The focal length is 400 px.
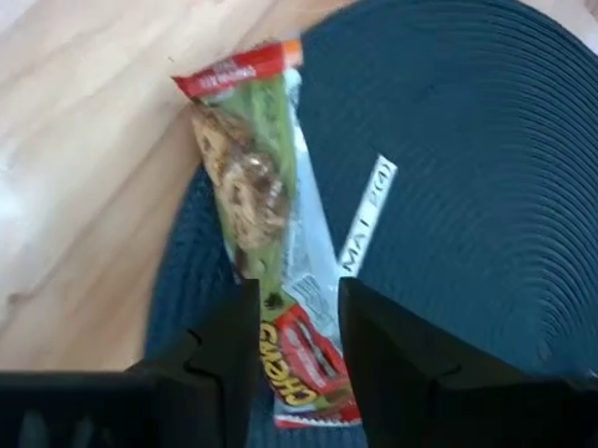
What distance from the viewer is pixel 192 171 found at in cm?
13.7

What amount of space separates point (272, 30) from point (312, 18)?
0.84 inches

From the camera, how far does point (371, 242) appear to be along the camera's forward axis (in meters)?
0.167

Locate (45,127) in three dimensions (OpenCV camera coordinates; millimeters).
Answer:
(-77, -30, 117)

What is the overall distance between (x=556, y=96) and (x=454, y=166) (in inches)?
3.91

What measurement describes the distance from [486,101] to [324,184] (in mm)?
110

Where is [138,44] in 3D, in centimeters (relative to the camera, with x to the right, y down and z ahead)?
(-5.5, -6.2, 13.4)

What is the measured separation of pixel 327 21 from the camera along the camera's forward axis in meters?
0.171

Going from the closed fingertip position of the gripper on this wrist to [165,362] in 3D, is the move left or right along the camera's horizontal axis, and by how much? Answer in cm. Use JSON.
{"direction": "left", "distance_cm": 2.2}

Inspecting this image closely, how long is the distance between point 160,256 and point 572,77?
0.856ft

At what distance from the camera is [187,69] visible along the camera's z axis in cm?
14.1

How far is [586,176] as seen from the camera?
0.247m

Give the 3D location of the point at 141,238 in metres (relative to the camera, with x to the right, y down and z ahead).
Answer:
(-0.051, 0.005, 0.127)

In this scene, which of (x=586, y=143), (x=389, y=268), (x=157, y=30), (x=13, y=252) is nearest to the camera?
(x=13, y=252)

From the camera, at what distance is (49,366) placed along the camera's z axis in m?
0.110

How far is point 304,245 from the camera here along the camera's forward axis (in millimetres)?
135

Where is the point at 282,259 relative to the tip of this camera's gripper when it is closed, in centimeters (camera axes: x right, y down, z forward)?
(-0.6, -0.9, 1.3)

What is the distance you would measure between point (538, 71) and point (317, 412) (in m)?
0.223

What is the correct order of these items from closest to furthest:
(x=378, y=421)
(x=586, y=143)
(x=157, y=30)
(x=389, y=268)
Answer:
1. (x=378, y=421)
2. (x=157, y=30)
3. (x=389, y=268)
4. (x=586, y=143)

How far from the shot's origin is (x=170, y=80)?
5.40 inches

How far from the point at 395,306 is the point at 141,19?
12.5 cm

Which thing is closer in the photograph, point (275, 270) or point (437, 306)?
point (275, 270)

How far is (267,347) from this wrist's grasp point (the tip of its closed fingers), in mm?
22

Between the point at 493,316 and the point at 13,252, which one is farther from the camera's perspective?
the point at 493,316

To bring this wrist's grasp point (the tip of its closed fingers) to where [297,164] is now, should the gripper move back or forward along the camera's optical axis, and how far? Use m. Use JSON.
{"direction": "forward", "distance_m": 0.019}

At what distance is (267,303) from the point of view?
4.69 inches

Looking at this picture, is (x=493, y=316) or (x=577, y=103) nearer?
(x=493, y=316)
